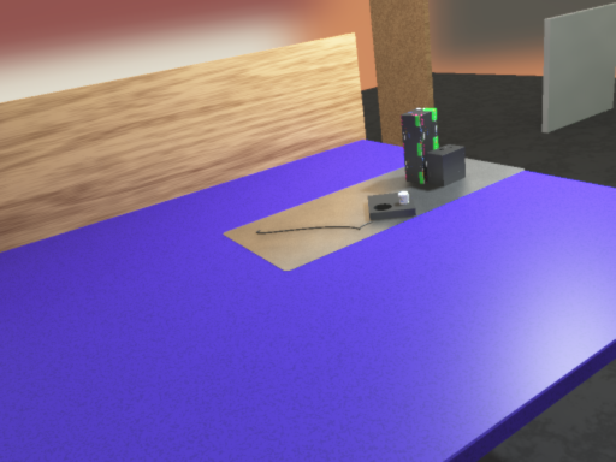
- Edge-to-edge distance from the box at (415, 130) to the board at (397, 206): 9 cm
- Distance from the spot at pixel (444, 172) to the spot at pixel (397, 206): 17 cm
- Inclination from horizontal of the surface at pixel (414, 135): 90°
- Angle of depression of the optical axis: 23°
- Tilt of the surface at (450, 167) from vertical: 0°
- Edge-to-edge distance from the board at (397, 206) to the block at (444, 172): 9 cm
